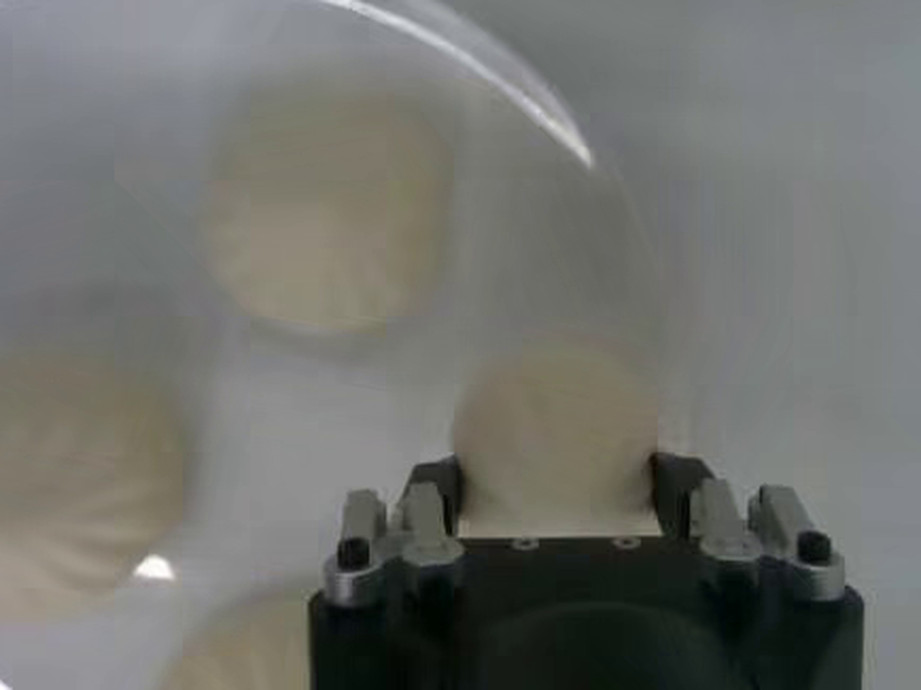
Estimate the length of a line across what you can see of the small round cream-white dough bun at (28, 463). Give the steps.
True size ≈ 7.9 cm
Edges: (28, 351), (28, 618)
Apparent size = 618 - 351 = 267 px
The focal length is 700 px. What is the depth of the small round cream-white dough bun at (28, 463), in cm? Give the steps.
Depth = focal length · true size / apparent size = 700 · 7.9 / 267 = 20.7 cm
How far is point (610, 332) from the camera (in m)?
0.26
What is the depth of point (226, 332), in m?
0.23
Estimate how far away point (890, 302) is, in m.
0.30
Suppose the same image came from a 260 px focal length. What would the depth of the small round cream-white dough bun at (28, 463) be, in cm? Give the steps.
Depth = focal length · true size / apparent size = 260 · 7.9 / 267 = 7.7 cm
